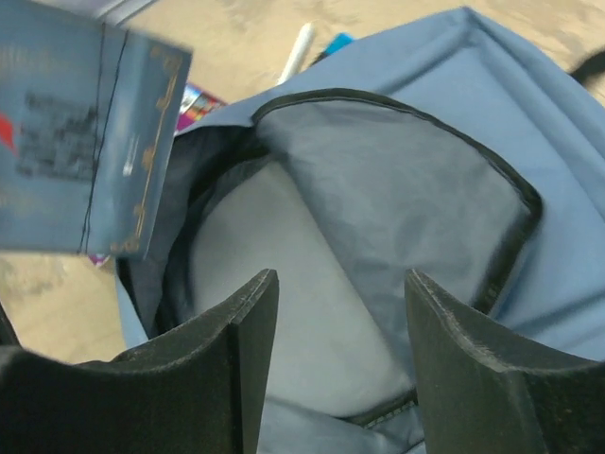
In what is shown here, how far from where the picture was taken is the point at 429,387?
0.342 ft

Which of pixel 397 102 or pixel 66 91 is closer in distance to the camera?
pixel 66 91

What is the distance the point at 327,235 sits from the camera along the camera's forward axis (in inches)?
13.47

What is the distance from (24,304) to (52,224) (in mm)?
223

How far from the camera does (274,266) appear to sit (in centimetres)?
36.8

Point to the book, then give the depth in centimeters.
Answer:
[50, 142], 24.4 centimeters

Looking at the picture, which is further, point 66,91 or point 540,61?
point 540,61

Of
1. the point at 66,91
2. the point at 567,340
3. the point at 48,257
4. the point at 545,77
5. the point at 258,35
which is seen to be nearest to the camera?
the point at 66,91

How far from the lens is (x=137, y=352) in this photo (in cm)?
7.9

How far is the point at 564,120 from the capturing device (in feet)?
1.031

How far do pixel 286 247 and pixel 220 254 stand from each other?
0.201 feet

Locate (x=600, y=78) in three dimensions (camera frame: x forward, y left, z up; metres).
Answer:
(0.386, -0.302, 0.150)

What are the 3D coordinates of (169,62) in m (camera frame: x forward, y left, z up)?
(0.255, 0.079, 0.098)

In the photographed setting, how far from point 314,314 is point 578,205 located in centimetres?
22.5

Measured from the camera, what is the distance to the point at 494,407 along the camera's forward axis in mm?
58

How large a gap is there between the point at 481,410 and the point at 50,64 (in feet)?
0.855

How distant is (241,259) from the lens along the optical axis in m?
0.376

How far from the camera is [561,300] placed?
0.936 ft
